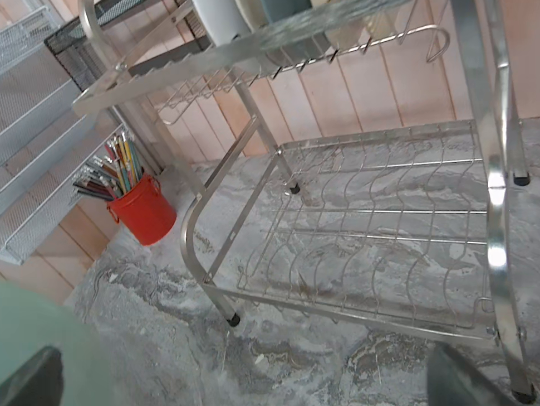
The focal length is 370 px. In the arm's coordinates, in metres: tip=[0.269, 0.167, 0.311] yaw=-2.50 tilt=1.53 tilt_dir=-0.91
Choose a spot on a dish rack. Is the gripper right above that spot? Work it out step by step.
Dish rack: at (382, 246)
Where the gripper would land: below the image
Error right in the image: about 0.047 m
Error up in the image: about 0.295 m
Image right, in the arm's axes = (cos(yaw), sin(yaw)) = (cos(-2.50), sin(-2.50)) = (-0.801, -0.598)
Image up, in the arm's axes = (-sin(yaw), cos(yaw)) = (0.598, -0.801)
Move = error right * image right + error up * image up = 0.047 * (-0.801, -0.598) + 0.295 * (0.598, -0.801) = (0.139, -0.264) m
Target = tip + move = (0.269, 0.167) + (0.139, -0.264) = (0.408, -0.097) m
Distance to move = sqrt(0.139^2 + (-0.264)^2) = 0.298 m
Lined up (within 0.02 m)? 0.298 >= 0.02, so no
